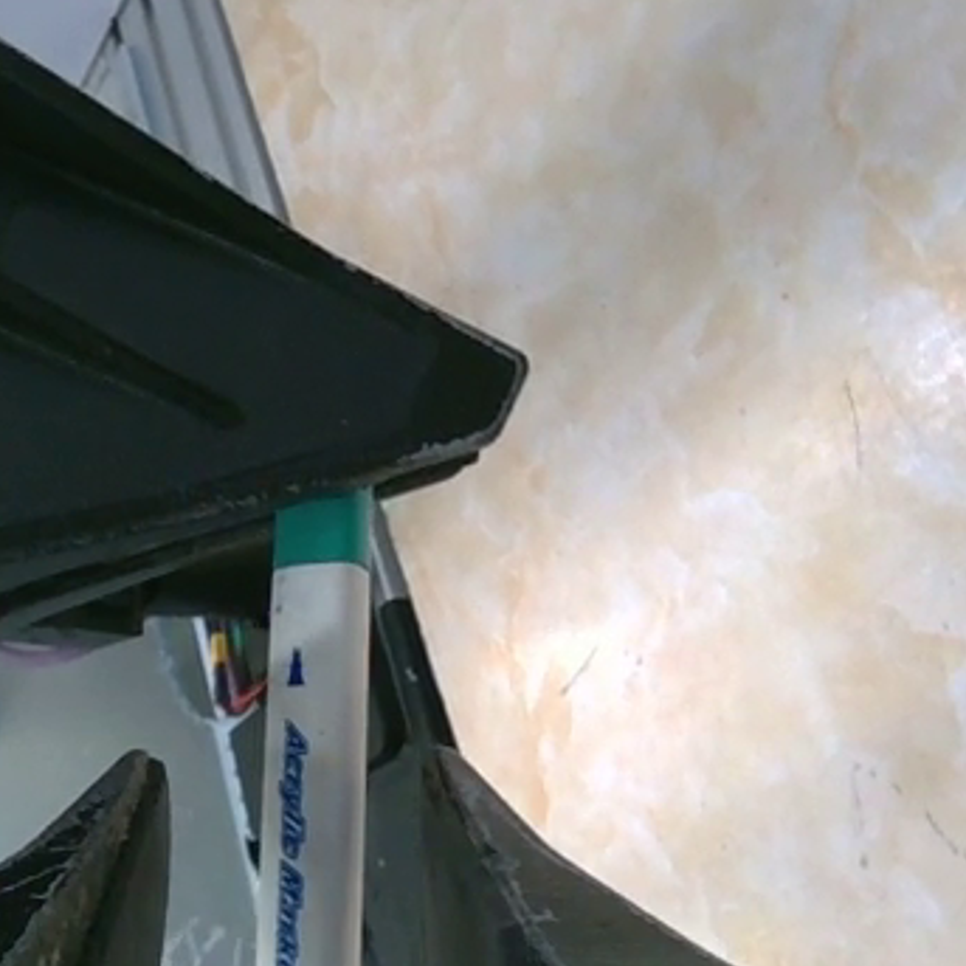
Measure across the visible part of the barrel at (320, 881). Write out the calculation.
Real size ~ 1.1 cm
Endpoints: (259, 879), (361, 883)
Apparent size = sqrt((361 - 259)**2 + (883 - 879)**2) = 102 px
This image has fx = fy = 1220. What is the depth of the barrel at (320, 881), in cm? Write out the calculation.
Depth = focal length * real size / apparent size = 1220 * 1.1 / 102 = 13.2 cm
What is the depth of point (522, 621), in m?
0.367
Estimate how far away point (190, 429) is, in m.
0.141
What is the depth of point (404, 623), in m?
0.413
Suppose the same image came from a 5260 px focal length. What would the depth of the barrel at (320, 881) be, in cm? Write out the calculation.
Depth = focal length * real size / apparent size = 5260 * 1.1 / 102 = 56.7 cm
